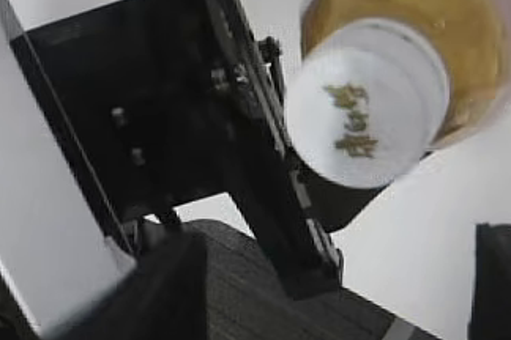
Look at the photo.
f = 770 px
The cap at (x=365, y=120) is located 0.053 metres from the end effector's fingertips.
